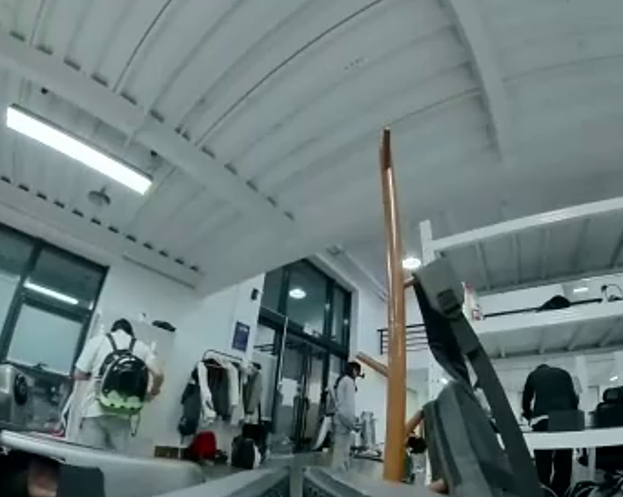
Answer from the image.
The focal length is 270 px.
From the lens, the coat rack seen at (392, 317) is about 0.48 metres away.
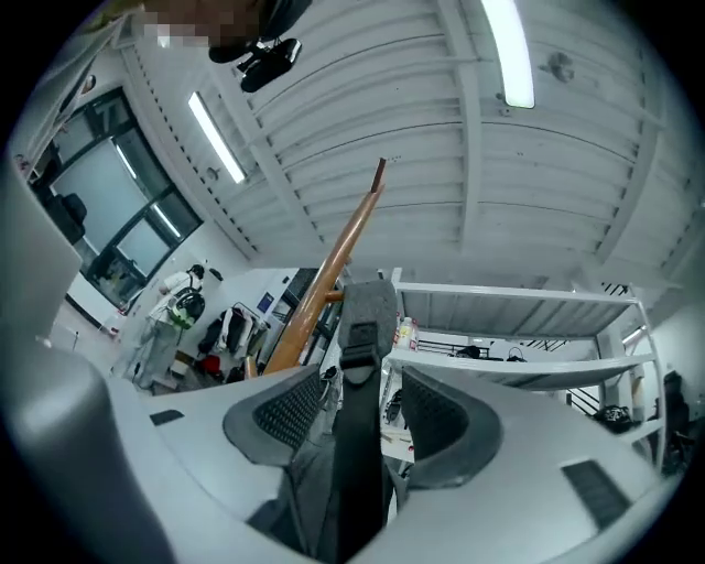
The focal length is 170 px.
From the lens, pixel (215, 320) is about 2.58 metres away.
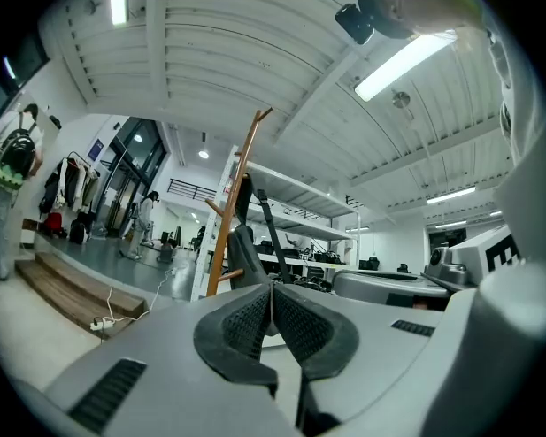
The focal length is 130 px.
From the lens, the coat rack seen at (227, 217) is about 0.44 metres away.
